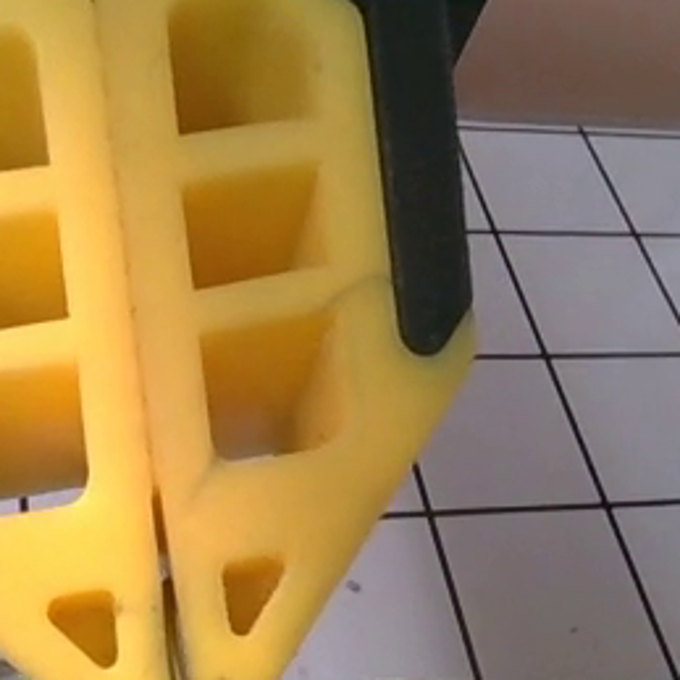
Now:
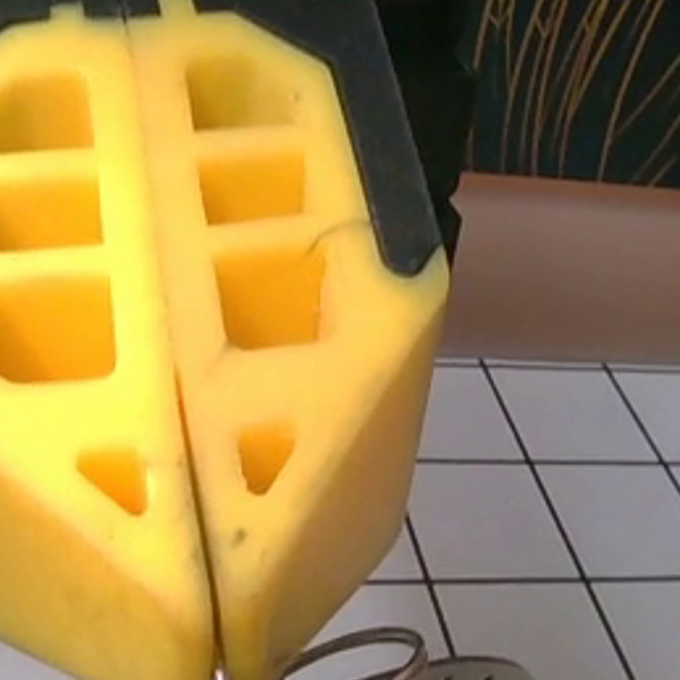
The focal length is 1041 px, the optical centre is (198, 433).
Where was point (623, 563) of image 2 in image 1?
[586, 339]
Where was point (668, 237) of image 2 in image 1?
out of view
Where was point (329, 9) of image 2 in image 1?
moved
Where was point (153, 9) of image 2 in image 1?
moved
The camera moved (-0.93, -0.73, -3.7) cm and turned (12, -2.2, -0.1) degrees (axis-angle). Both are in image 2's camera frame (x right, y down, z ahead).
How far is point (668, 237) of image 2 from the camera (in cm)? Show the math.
Match in image 1: out of view, so can't triangulate
Depth ≈ 80.5 cm
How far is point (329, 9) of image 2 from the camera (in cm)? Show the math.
Match in image 1: it moved, so can't triangulate
Depth ≈ 10.6 cm
